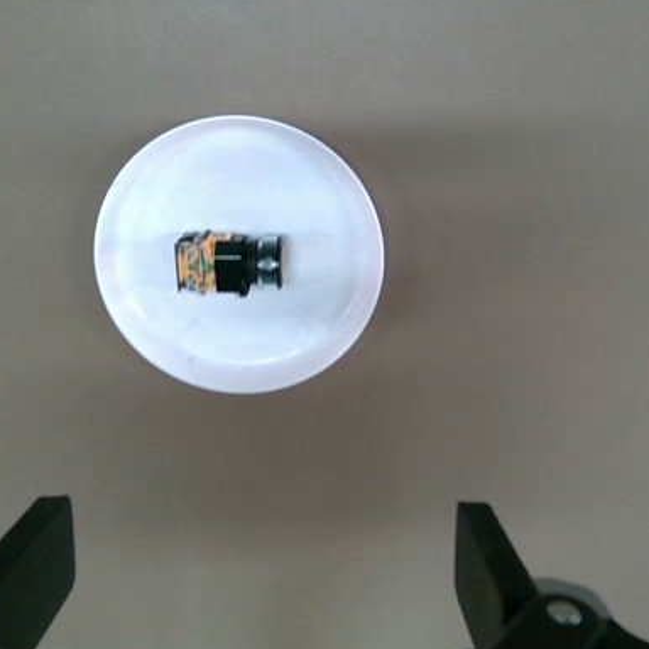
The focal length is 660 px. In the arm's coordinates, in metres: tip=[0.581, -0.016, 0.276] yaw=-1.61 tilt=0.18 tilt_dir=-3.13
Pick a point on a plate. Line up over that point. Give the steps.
Plate: at (225, 174)
Spot straight below the gripper: (287, 245)
Gap right in the picture ≈ -0.038 m
Gap up in the picture ≈ 0.048 m
Picture right, in the arm's axes = (cos(yaw), sin(yaw)) = (cos(-1.61), sin(-1.61)) = (-0.039, -0.999)
Picture up, in the arm's axes = (-sin(yaw), cos(yaw)) = (0.999, -0.039)
Move = gap right · picture right + gap up · picture up = -0.038 · (-0.039, -0.999) + 0.048 · (0.999, -0.039) = (0.049, 0.036) m
Target = tip + move = (0.581, -0.016) + (0.049, 0.036) = (0.630, 0.020) m
Length of the move = √(0.049² + 0.036²) = 0.061 m
Already lined up (within 0.02 m)? 0.061 ≥ 0.02, so no
